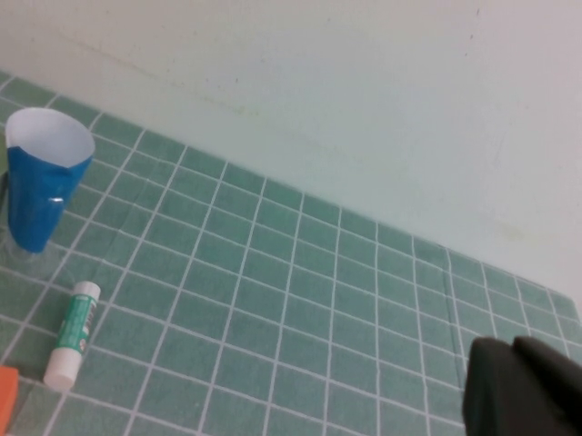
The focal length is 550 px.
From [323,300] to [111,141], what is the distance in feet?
0.931

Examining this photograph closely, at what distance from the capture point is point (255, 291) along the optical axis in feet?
1.717

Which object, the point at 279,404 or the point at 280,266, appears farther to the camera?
the point at 280,266

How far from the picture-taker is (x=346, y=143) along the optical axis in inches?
24.64

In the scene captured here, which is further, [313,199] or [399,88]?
[313,199]

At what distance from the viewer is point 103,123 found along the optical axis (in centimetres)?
61.0

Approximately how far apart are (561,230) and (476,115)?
198mm

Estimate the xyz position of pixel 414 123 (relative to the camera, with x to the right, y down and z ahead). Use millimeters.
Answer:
(141, -111, 601)

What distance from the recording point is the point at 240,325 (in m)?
0.488

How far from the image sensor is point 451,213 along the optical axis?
67.3 cm

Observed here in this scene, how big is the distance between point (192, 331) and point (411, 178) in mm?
325

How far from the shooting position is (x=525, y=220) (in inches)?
26.31

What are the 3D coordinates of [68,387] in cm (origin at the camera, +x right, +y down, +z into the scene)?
(-15.0, 11.3, 38.5)

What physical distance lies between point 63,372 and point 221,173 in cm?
30.9

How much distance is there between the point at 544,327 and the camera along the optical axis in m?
0.664

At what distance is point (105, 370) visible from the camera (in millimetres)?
410

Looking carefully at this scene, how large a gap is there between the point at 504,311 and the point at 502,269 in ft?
0.265

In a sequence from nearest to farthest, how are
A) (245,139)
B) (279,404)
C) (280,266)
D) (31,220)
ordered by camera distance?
1. (31,220)
2. (279,404)
3. (280,266)
4. (245,139)

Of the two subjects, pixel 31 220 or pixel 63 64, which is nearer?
pixel 31 220

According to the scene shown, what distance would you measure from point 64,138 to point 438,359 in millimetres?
403

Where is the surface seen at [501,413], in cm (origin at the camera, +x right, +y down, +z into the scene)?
(3.3, 2.9, 8.5)

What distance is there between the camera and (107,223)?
51.1 cm

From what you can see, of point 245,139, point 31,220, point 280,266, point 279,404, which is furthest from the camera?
point 245,139
